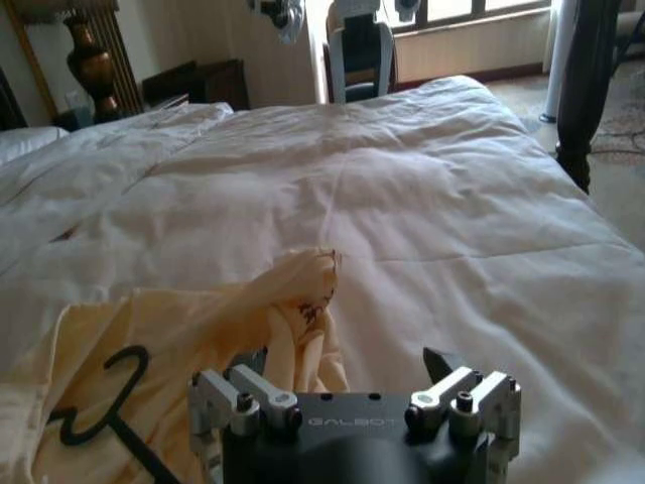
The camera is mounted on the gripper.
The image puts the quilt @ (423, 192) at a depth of 588 millimetres.
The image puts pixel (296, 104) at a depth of 3147 millimetres.
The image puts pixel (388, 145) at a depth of 814 millimetres.
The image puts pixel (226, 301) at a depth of 383 millimetres.
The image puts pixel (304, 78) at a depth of 3044 millimetres.
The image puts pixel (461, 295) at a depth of 390 millimetres.
